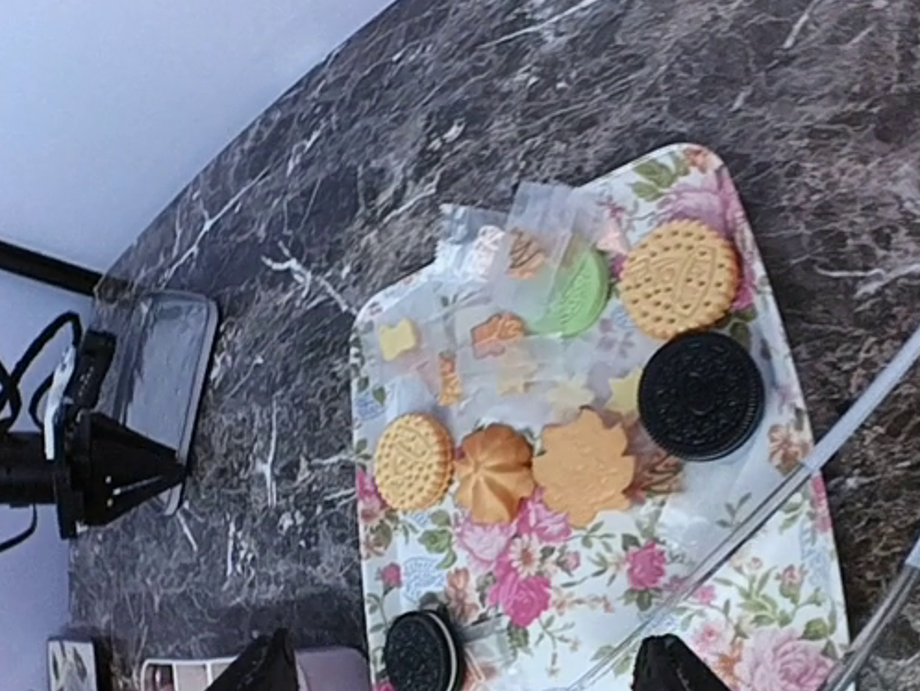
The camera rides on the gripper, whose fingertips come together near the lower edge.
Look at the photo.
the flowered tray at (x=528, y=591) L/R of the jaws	Right
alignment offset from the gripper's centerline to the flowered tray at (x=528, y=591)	0.026 m to the right / 0.112 m down
